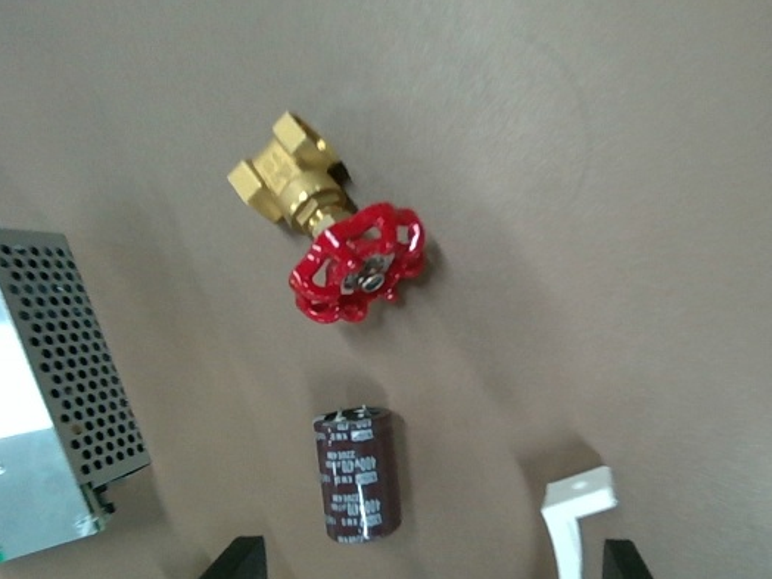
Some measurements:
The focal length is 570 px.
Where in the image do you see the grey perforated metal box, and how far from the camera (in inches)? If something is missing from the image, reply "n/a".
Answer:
52,392, 8.6 inches
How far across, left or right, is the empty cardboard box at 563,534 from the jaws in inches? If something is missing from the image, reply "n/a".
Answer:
n/a
